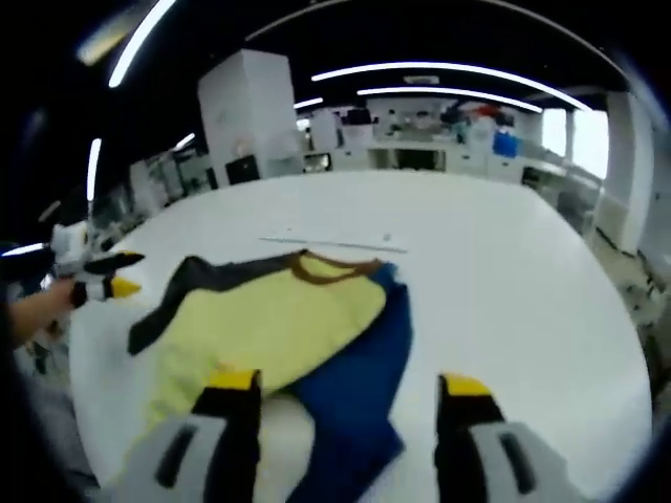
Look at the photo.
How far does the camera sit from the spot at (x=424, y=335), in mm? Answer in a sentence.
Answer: In camera coordinates, the spot at (x=424, y=335) has a depth of 204 mm.
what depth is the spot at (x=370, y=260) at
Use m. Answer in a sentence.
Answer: The distance from the camera to the spot at (x=370, y=260) is 0.321 m.
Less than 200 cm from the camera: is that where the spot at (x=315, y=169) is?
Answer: No.
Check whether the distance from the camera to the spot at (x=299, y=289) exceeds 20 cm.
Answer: Yes.
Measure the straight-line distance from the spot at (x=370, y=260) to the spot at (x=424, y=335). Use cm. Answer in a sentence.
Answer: Going straight from the spot at (x=370, y=260) to the spot at (x=424, y=335) covers 14.8 cm.
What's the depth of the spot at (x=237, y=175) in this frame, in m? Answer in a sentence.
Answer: In camera coordinates, the spot at (x=237, y=175) has a depth of 2.311 m.
